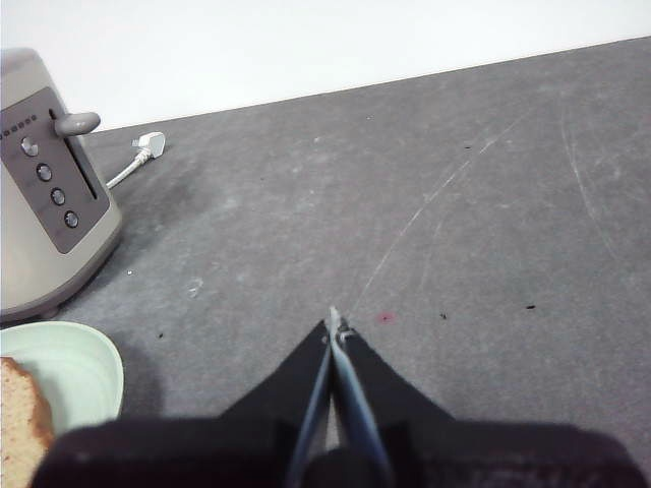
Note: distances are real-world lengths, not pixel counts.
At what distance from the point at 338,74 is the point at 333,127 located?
172 millimetres

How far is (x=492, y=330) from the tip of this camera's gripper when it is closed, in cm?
17.5

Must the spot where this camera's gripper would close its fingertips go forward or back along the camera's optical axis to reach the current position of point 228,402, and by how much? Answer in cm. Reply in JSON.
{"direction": "forward", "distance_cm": 13.7}

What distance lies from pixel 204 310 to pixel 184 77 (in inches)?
21.50

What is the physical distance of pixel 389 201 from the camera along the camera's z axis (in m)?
0.426

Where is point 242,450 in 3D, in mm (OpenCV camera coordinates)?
(-10, 24, 53)

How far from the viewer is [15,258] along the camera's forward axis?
333 mm

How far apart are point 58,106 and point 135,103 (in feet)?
1.483

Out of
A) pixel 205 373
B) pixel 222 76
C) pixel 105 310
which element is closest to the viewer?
pixel 205 373

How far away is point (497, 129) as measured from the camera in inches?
20.16

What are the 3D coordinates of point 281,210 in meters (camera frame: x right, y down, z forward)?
(-0.051, -0.031, 0.449)

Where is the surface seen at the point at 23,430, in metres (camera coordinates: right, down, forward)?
(-0.171, 0.104, 0.253)

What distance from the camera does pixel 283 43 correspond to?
72.0cm

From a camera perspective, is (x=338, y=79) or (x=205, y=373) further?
(x=338, y=79)

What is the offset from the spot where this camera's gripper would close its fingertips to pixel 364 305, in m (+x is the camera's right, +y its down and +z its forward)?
(0.022, 0.018, 0.183)

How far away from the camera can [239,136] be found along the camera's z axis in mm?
654

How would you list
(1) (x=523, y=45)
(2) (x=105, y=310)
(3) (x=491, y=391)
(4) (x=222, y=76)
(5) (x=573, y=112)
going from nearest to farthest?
(3) (x=491, y=391)
(2) (x=105, y=310)
(5) (x=573, y=112)
(1) (x=523, y=45)
(4) (x=222, y=76)

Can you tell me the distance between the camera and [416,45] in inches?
27.95

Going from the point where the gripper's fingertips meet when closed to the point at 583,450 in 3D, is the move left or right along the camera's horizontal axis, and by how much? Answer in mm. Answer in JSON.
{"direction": "right", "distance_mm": 29}

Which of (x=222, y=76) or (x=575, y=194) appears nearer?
(x=575, y=194)

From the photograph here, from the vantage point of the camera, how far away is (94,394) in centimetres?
28.8

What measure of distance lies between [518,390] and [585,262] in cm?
11.9

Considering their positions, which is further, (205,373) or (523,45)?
(523,45)

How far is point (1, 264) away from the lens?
1.081ft

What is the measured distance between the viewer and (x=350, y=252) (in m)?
0.371

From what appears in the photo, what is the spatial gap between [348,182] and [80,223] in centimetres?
24.6

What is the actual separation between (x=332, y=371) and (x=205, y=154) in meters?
0.555
